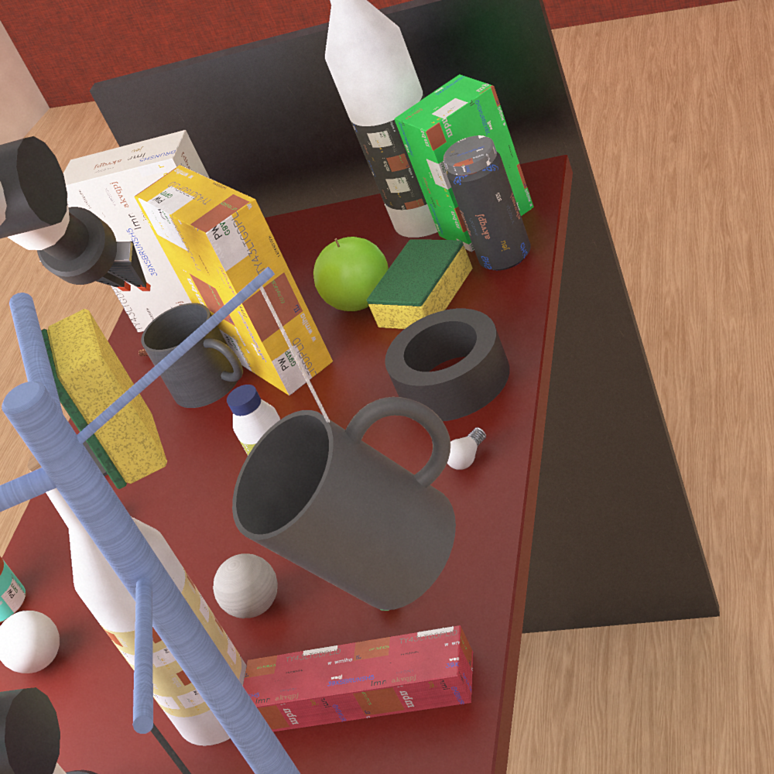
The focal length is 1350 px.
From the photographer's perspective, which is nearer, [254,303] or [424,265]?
[254,303]

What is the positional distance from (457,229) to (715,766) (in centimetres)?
97.7

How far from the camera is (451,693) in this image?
1.04 metres

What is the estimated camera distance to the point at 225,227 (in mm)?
1317

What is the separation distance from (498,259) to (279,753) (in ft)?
2.50

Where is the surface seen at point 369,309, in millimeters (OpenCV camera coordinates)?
(-20, -87, 1507)

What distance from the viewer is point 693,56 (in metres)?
3.60

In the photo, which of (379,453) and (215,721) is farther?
(215,721)

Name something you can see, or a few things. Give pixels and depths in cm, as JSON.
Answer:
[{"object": "mug", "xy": [200, 364], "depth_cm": 144.5}, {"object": "jar", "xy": [487, 203], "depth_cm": 141.5}]

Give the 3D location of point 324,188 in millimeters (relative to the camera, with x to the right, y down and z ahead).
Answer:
(-82, -260, 1762)

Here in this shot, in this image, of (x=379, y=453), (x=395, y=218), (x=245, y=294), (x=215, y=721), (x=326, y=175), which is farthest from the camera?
(x=326, y=175)

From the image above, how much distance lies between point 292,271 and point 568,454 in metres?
0.60

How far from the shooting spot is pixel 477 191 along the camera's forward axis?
1.41m

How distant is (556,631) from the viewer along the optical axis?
2295 mm

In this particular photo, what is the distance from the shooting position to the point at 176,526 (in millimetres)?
1336

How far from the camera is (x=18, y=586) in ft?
4.33

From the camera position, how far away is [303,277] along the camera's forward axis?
160.5 cm

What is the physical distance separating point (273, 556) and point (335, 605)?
0.336 ft
